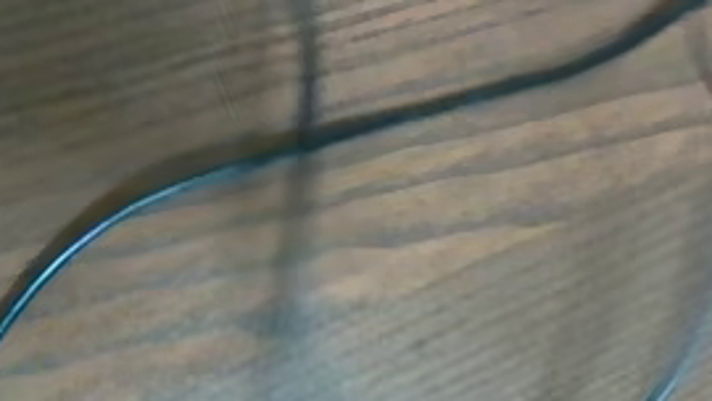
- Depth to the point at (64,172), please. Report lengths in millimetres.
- 254 mm
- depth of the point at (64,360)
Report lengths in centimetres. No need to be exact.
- 24 cm
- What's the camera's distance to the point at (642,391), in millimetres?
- 277 mm
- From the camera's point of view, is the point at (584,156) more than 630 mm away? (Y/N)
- N
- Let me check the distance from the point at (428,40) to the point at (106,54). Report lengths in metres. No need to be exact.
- 0.10 m
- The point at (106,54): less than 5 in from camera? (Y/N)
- N
